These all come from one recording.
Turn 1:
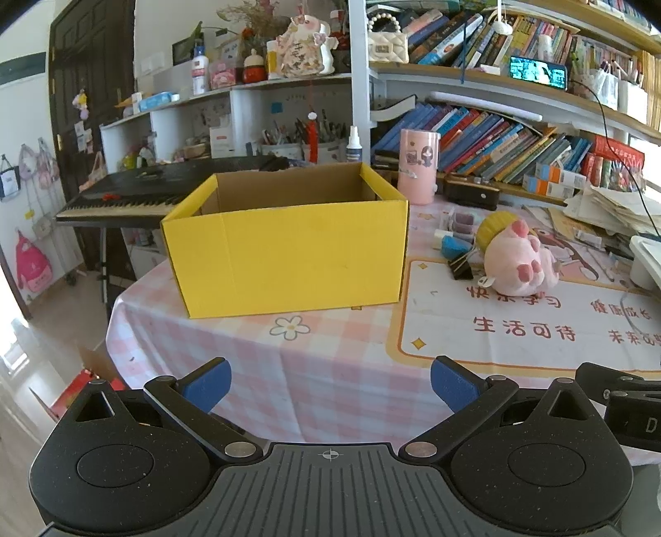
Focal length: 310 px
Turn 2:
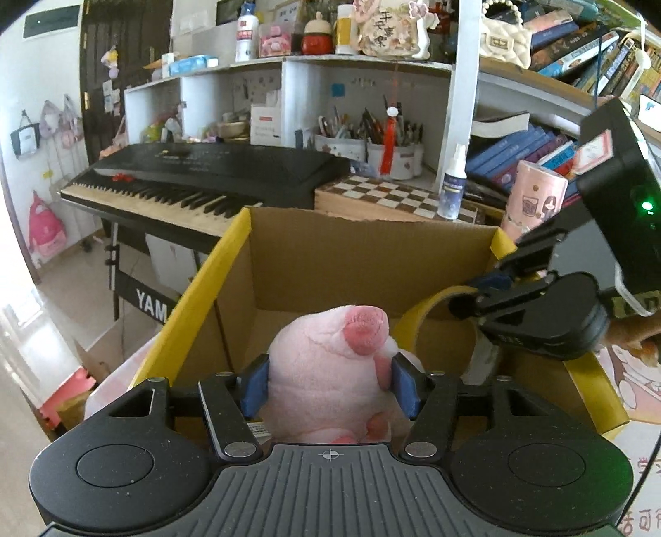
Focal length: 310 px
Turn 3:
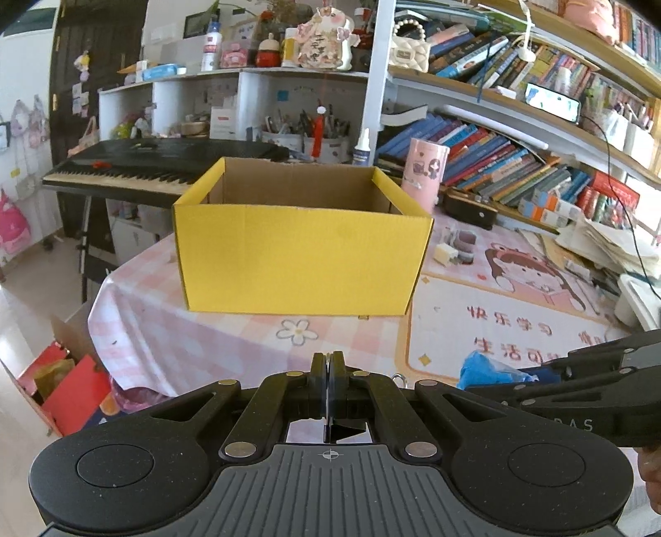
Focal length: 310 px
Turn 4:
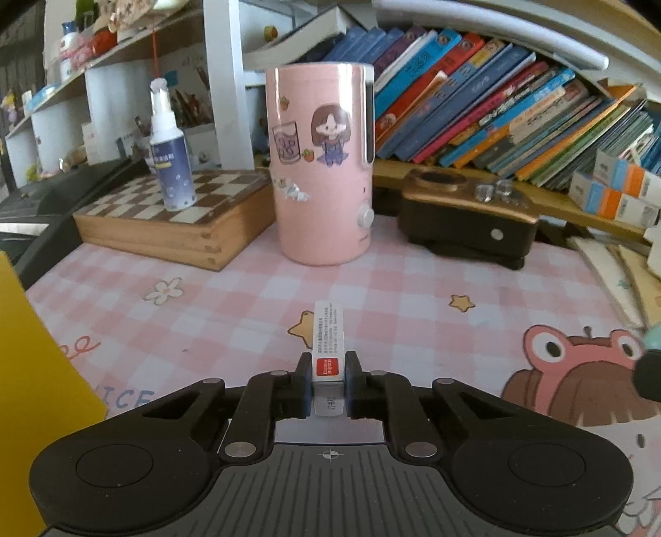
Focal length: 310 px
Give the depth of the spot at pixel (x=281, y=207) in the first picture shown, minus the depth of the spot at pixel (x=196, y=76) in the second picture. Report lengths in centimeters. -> -47.8 centimetres
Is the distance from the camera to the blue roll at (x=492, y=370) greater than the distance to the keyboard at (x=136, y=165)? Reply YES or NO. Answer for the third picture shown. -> NO
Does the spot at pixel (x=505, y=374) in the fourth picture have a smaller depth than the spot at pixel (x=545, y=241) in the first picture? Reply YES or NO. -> YES
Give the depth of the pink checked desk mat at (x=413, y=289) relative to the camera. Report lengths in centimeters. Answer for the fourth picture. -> Approximately 23.3 centimetres
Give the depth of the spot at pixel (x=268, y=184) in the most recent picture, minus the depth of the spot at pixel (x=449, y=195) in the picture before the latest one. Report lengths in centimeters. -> -34.4 centimetres
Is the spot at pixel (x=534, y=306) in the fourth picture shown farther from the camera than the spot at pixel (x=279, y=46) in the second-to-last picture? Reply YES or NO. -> NO
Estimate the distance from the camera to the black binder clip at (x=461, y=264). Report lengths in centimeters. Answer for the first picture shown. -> Approximately 38.0 centimetres
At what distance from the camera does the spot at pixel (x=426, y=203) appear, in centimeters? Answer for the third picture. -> Approximately 62.9 centimetres
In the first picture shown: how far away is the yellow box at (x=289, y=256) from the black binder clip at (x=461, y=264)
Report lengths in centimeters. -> Approximately 22.8 centimetres
